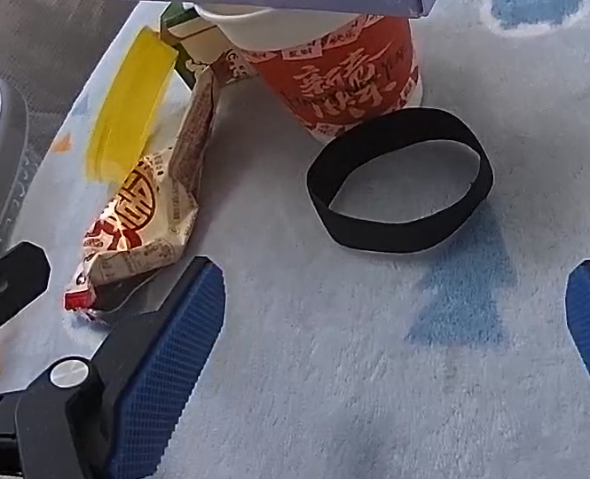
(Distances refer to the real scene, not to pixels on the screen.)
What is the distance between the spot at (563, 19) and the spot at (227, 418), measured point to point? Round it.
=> ~21 cm
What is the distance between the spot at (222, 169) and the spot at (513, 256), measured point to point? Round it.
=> ~13 cm
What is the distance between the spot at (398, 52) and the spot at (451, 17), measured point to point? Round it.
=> ~7 cm
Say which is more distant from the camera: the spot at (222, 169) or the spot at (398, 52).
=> The spot at (222, 169)
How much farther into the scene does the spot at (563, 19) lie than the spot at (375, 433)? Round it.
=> ~4 cm
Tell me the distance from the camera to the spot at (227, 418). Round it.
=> ~18 cm
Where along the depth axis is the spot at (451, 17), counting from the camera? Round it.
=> ~23 cm
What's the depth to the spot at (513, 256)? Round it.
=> ~16 cm
